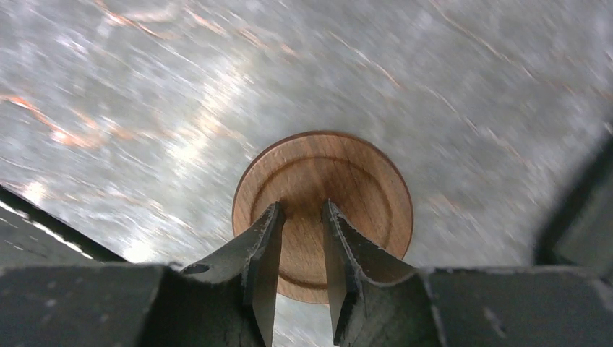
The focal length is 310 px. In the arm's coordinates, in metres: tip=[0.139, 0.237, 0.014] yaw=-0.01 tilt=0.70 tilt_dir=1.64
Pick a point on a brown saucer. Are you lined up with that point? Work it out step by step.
Brown saucer: at (320, 165)
Spot straight below the gripper: (302, 207)
Error right in the image ≈ 0.009 m
Error up in the image ≈ 0.021 m
Image right, in the arm's axes = (cos(yaw), sin(yaw)) = (cos(-0.01), sin(-0.01)) = (1.000, -0.010)
Image up, in the arm's axes = (-sin(yaw), cos(yaw)) = (0.010, 1.000)
Move = error right · image right + error up · image up = 0.009 · (1.000, -0.010) + 0.021 · (0.010, 1.000) = (0.009, 0.021) m
Target = tip + move = (0.139, 0.237) + (0.009, 0.021) = (0.148, 0.258) m
Length of the move = √(0.009² + 0.021²) = 0.023 m
Lined up (within 0.02 m)? 0.023 ≥ 0.02, so no
